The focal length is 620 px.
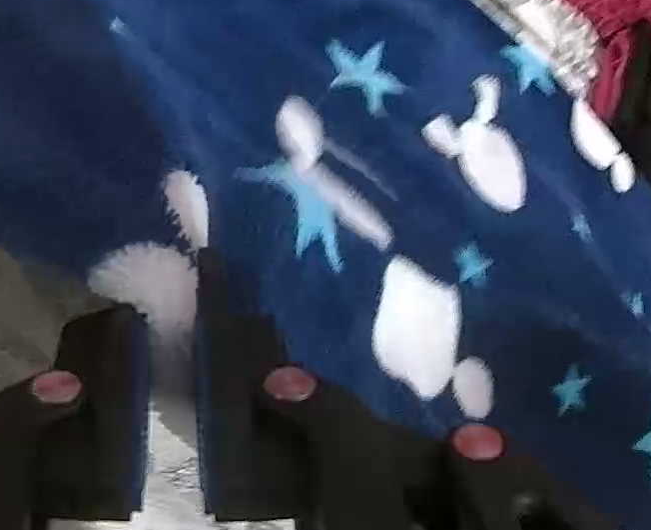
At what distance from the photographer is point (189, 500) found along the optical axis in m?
0.175

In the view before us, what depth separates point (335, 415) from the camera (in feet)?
0.271

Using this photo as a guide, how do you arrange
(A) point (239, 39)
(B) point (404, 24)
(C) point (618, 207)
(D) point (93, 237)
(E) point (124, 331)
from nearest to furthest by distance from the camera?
(E) point (124, 331), (D) point (93, 237), (A) point (239, 39), (B) point (404, 24), (C) point (618, 207)

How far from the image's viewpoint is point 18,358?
159mm

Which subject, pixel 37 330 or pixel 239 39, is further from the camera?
pixel 239 39

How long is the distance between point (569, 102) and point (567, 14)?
150 mm

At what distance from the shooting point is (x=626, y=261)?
1.389 ft

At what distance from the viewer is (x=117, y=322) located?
3.82 inches

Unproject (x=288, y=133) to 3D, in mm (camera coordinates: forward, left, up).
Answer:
(242, 15, 53)

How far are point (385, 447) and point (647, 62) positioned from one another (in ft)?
1.879

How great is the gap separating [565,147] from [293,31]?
23.4 cm

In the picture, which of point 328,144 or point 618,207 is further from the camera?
point 618,207

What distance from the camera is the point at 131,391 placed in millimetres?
86

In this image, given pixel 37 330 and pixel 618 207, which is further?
pixel 618 207

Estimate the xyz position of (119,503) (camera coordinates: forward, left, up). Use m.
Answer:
(0.072, 0.024, -0.032)

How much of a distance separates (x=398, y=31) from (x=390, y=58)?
2.2 centimetres

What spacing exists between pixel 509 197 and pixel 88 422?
12.33 inches

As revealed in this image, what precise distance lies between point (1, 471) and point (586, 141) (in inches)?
17.95

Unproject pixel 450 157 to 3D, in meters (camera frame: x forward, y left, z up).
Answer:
(0.334, -0.071, 0.056)

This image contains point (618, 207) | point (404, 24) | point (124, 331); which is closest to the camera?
point (124, 331)

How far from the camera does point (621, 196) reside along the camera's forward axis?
0.448 m

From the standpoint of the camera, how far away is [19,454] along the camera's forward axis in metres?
0.067

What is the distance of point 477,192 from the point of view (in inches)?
13.29
